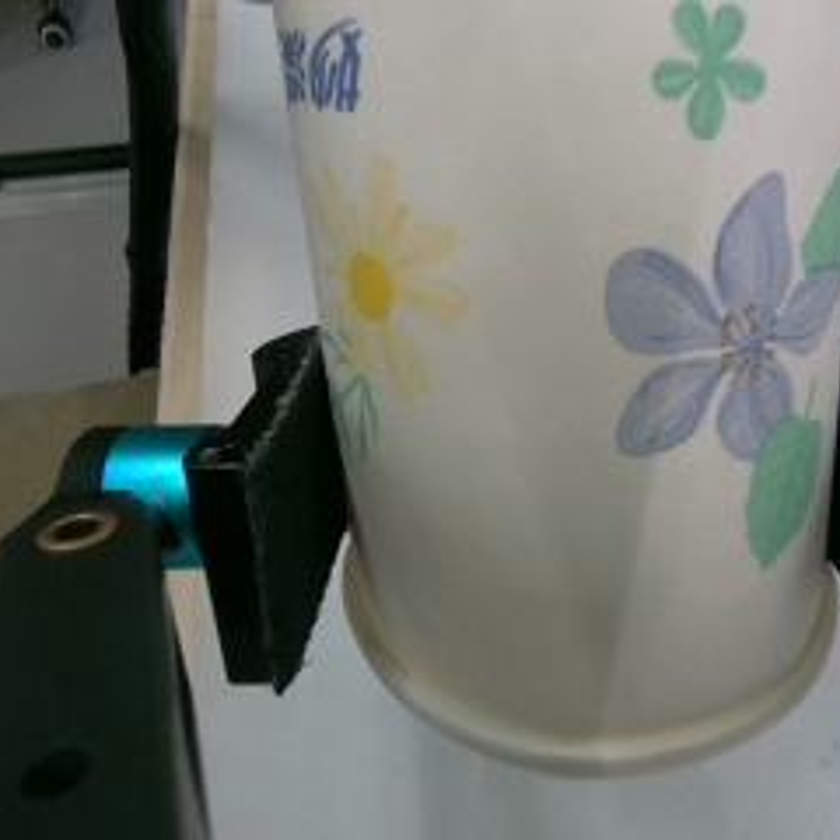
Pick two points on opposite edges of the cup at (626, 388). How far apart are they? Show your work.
True size ≈ 5.6 cm
Edge pixels: (334, 388), (838, 388)
Size in the image = 838 − 334 = 504 px
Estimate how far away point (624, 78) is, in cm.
6.3
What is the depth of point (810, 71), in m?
0.068
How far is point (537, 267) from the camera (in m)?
0.068
